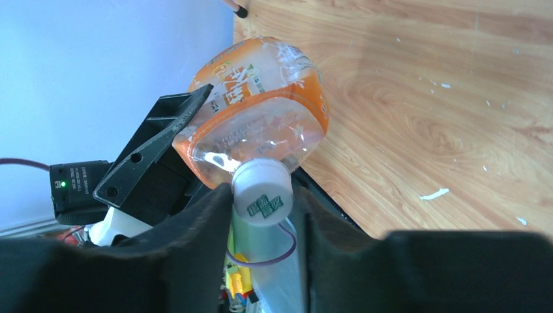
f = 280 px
Operator: Could you estimate how far the white bottle cap at pixel (262, 192) is from the fingertips of the gripper? (in m)
Robot: around 0.017 m
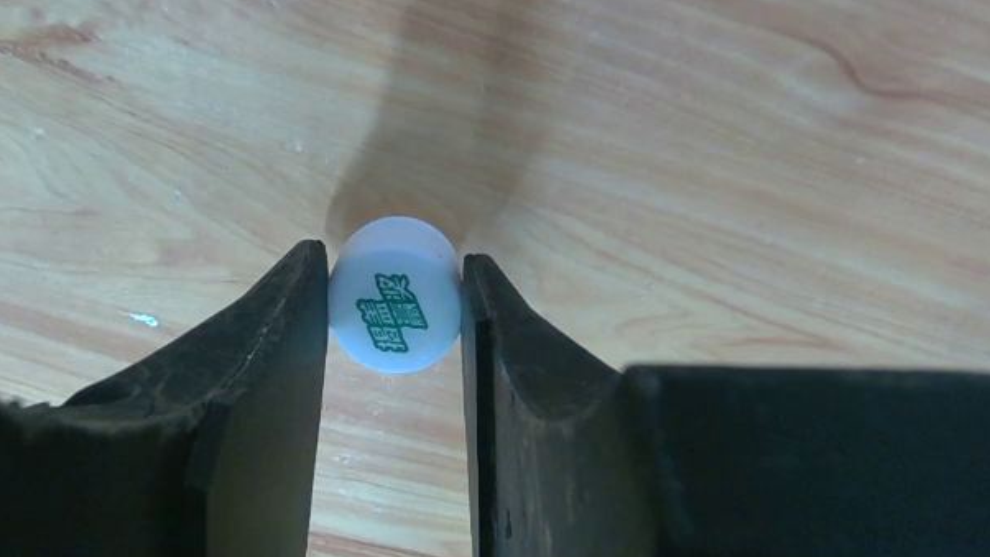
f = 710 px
Operator: Could you estimate how far the white bottle cap at pixel (397, 308) is from the fingertips of the gripper? (in m)
Robot: around 0.014 m
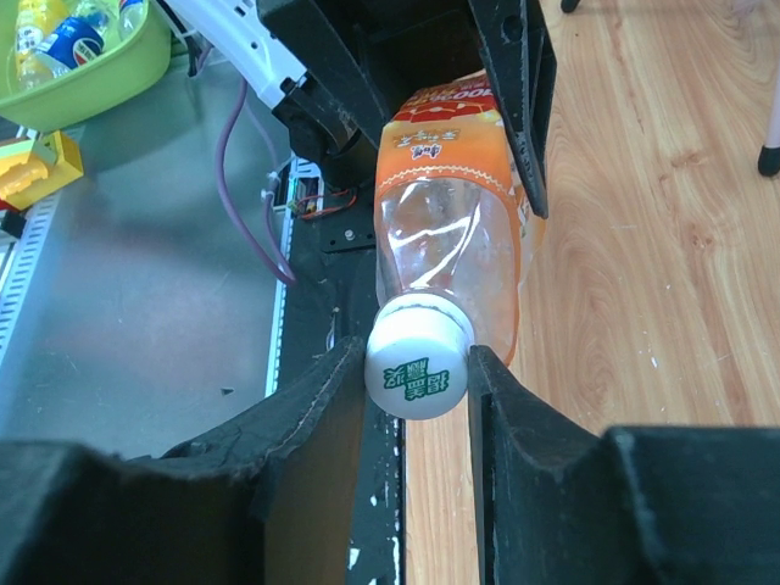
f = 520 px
Operator: Could you estimate how far the white cap at pixel (416, 363) is from the fingertips of the gripper? (in m)
Robot: around 0.010 m
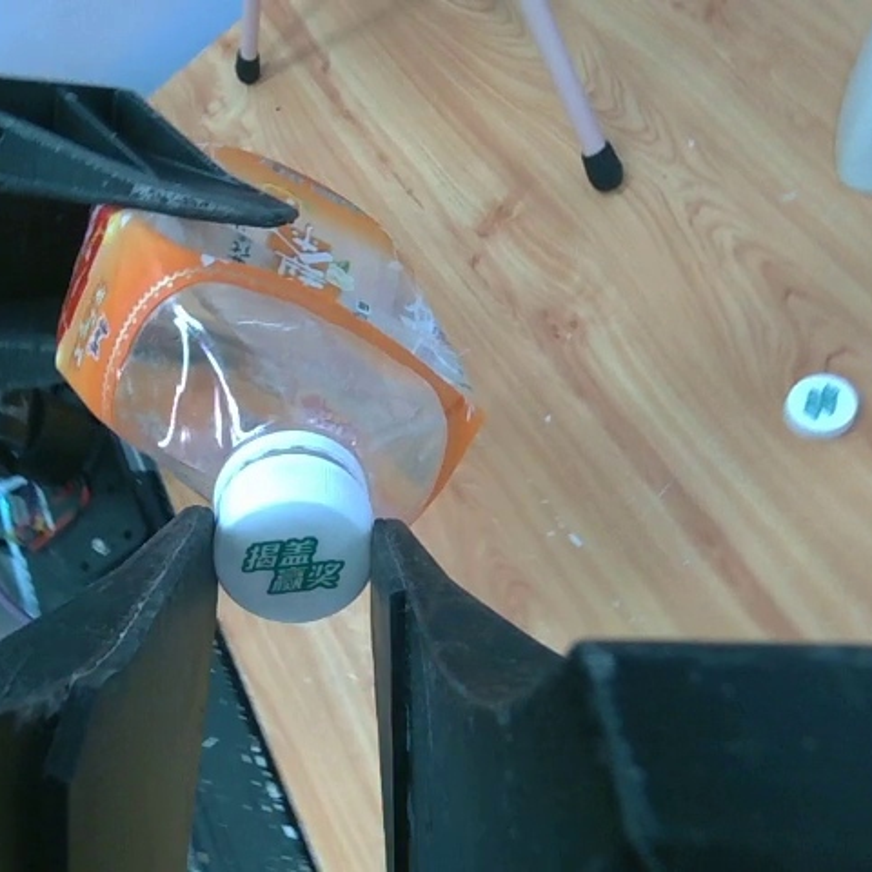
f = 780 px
Operator: Could you estimate how far the white bottle cap is from the fingertips of the gripper? (in m)
Robot: around 0.016 m
